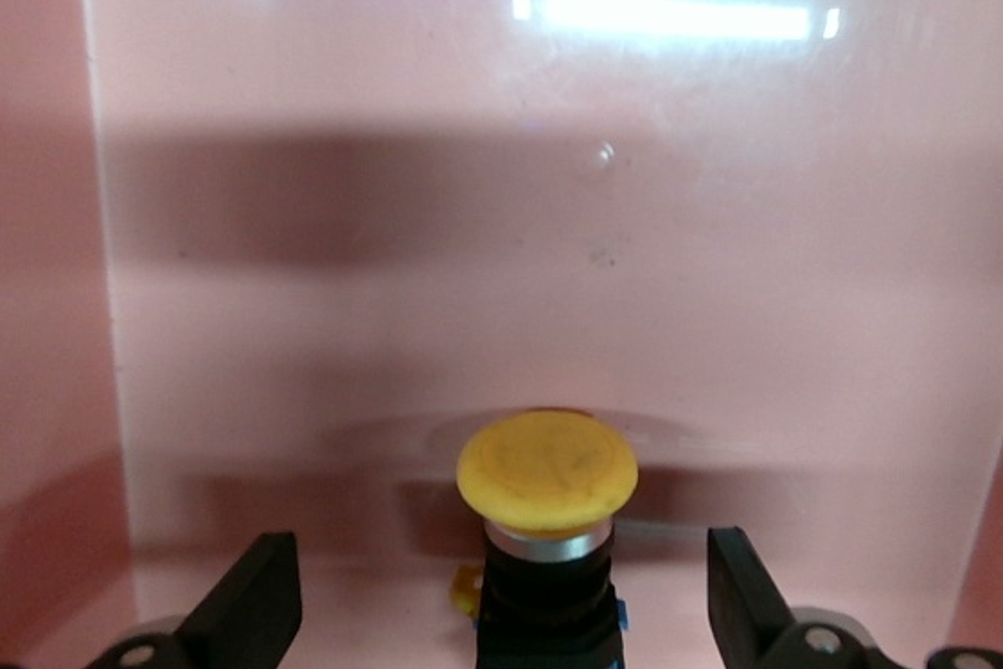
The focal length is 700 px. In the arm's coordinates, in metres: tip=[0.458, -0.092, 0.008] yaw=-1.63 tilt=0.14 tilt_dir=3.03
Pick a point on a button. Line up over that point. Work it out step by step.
Button: at (549, 482)
Where the gripper would land: (504, 547)
Offset right in the image ≈ 0.010 m
Offset up in the image ≈ 0.027 m
Image right, in the arm's axes = (cos(yaw), sin(yaw)) = (cos(-1.63), sin(-1.63)) = (-0.059, -0.998)
Image up, in the arm's axes = (-sin(yaw), cos(yaw)) = (0.998, -0.059)
Move = offset right × image right + offset up × image up = 0.010 × (-0.059, -0.998) + 0.027 × (0.998, -0.059) = (0.026, -0.012) m
New position = tip + move = (0.458, -0.092) + (0.026, -0.012) = (0.484, -0.104) m
Distance to move = √(0.026² + (-0.012)²) = 0.029 m
Already lined up (within 0.02 m)? 0.029 ≥ 0.02, so no
